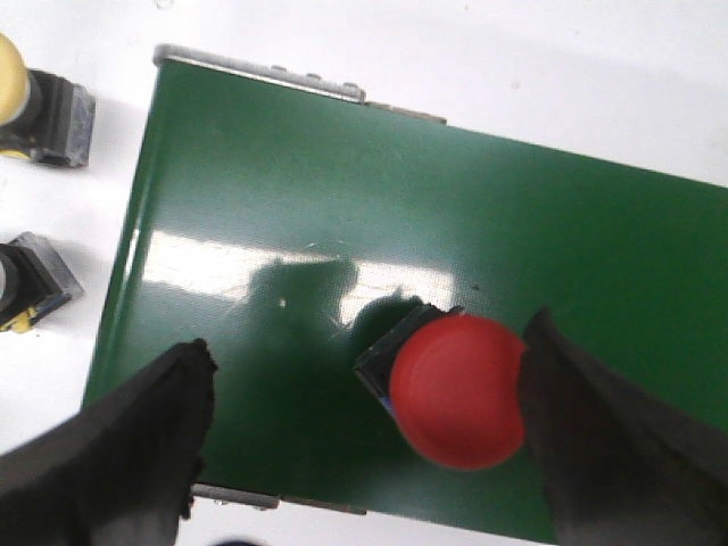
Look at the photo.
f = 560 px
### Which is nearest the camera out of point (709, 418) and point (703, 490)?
Point (703, 490)

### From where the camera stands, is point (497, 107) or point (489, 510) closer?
Point (489, 510)

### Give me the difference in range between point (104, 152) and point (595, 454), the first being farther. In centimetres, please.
18.3 centimetres

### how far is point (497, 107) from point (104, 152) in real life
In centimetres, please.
19.8 centimetres

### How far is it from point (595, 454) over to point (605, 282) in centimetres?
14.3 centimetres

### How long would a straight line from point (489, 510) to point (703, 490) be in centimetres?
16.1 centimetres

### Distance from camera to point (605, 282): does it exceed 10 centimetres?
Yes

